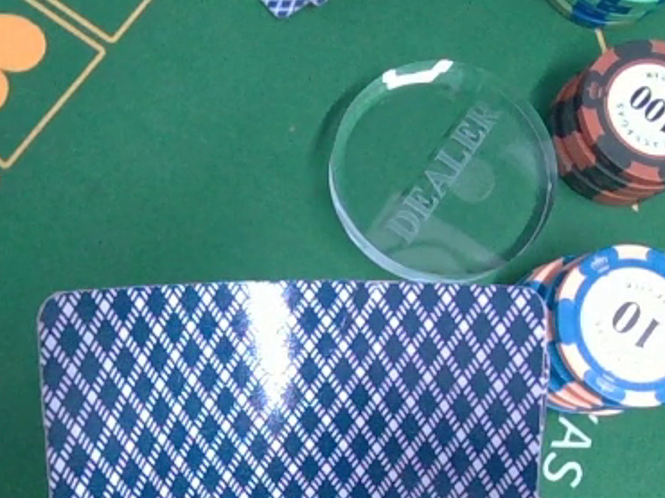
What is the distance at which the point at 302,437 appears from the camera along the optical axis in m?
0.072

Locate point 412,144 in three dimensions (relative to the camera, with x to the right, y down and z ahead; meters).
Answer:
(0.021, -0.028, 0.196)

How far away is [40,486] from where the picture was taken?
0.165 metres

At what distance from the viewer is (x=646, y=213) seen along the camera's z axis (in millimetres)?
202

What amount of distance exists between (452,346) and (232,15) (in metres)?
0.156

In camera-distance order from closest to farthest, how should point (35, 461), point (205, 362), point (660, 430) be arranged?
point (205, 362) < point (35, 461) < point (660, 430)

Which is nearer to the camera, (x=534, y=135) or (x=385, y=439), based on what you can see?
(x=385, y=439)

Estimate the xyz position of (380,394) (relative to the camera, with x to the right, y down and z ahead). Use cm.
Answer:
(0.5, 1.5, 7.3)

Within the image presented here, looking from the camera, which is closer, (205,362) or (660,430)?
(205,362)

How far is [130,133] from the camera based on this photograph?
0.191m

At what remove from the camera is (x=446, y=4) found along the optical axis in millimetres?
213

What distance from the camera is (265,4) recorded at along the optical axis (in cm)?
20.5

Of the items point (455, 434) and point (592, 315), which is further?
point (592, 315)

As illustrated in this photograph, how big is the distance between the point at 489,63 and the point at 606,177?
0.047m

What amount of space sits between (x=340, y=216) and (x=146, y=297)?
12.2 cm

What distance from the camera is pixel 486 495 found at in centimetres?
7.5

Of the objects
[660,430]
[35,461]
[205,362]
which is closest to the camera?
[205,362]

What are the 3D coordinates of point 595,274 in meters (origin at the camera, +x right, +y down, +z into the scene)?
(0.064, 0.006, 0.174)

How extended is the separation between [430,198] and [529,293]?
118 mm

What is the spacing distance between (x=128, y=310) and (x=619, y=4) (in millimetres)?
185

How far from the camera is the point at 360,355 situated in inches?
2.83

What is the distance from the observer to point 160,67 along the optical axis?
0.197 meters
